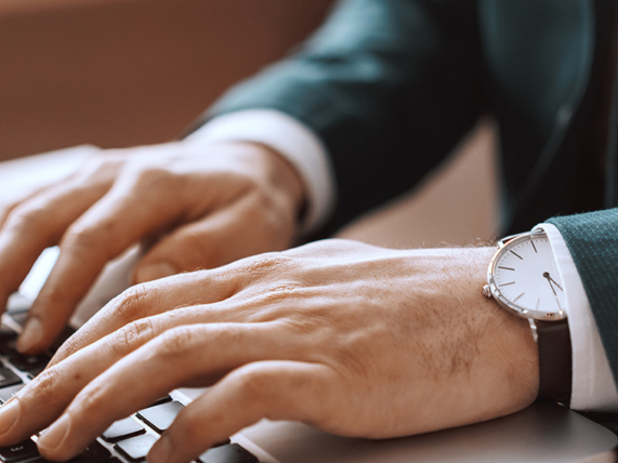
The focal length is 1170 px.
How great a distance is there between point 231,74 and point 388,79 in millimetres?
1237

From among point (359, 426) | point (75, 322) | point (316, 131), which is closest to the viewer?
point (359, 426)

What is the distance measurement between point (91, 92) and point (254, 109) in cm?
123

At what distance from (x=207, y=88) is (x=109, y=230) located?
5.11 feet

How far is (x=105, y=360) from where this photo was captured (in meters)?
0.46

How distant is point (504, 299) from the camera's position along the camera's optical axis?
0.50m

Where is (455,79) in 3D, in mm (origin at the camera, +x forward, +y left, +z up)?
(1040, -128, 134)

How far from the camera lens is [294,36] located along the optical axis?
6.98ft

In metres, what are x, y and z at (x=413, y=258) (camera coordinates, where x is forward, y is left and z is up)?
(0.54, -0.05, -0.01)

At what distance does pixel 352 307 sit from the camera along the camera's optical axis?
0.48 meters

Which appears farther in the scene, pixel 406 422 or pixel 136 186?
pixel 136 186

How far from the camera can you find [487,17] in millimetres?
993

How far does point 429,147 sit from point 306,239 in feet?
0.60

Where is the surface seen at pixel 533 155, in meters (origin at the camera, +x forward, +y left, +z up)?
(1.00, -0.19, 0.06)

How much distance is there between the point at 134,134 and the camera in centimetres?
213

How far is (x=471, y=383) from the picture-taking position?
1.56 ft

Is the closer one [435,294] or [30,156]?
[435,294]

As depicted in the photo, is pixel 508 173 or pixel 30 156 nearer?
pixel 508 173

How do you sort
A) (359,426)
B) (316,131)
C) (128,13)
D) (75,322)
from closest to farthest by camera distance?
(359,426) < (75,322) < (316,131) < (128,13)

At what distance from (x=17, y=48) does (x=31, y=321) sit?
141cm

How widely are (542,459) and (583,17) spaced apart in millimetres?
493

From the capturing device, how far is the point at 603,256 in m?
0.48

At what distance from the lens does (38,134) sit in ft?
6.55
